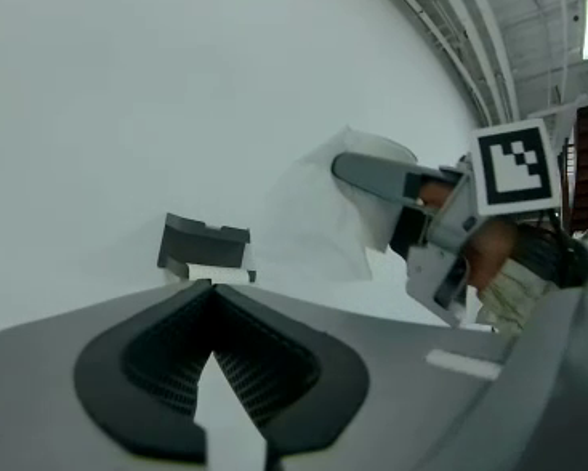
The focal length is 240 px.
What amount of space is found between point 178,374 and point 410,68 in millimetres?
1335

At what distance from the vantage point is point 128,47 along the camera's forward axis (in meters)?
0.269

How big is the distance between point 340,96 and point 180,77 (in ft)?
1.522

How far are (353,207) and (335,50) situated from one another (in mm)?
655

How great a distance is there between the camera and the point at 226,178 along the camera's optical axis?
17.08 inches

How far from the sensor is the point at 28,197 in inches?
8.49

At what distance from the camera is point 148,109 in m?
0.317

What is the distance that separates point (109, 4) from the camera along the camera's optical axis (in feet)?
0.724

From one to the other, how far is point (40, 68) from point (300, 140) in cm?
55.4

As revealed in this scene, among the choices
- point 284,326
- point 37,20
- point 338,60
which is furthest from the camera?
point 338,60

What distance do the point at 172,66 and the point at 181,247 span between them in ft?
1.117

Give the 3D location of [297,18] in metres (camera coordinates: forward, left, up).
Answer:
(0.524, -0.055, 0.595)

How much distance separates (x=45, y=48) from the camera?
0.173m

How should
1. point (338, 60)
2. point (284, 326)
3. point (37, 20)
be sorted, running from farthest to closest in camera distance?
point (338, 60)
point (37, 20)
point (284, 326)

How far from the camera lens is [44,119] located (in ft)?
0.677

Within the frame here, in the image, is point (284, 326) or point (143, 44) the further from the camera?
point (143, 44)

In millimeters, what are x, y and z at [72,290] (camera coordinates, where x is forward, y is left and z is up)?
(283, 327, -112)

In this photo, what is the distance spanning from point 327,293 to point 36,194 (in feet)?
2.125

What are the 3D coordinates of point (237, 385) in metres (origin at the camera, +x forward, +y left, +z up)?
(0.107, 0.021, -0.069)

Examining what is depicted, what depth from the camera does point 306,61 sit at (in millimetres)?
550

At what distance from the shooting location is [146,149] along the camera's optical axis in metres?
0.327

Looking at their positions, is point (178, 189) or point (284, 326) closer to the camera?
point (284, 326)

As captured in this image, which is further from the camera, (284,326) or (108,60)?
(108,60)
